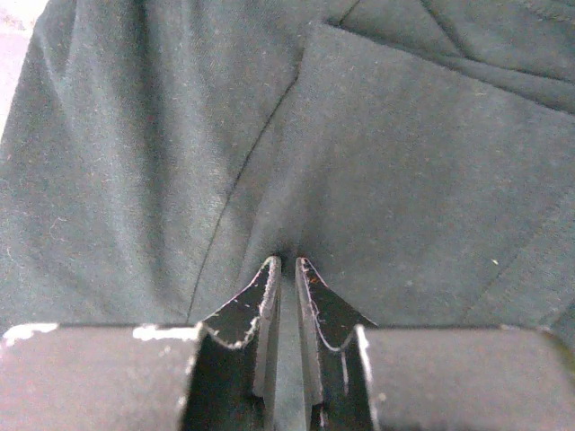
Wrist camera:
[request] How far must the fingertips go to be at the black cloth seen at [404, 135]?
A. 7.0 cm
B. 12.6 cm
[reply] A
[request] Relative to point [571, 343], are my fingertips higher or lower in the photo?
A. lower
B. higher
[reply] B
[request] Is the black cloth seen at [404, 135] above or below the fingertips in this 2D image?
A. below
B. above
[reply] B
